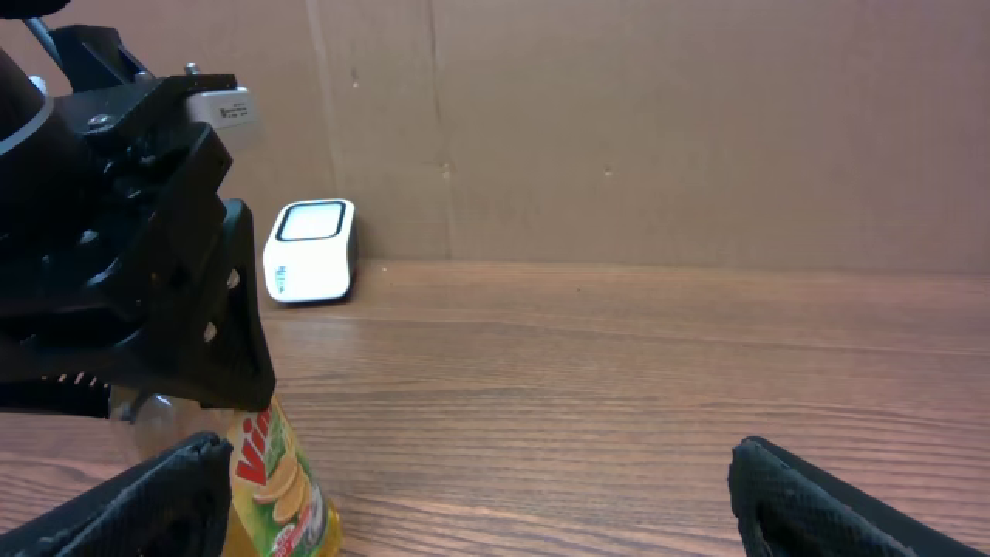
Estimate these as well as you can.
For the fingers to line up with the bottle, the hand should shift 8.7 centimetres to the left.
Looking down the gripper's axis, the fingertips are behind the bottle by 7.4 centimetres.
The vertical component of the bottle's offset from the gripper axis, in the wrist image, is 10.9 centimetres down.
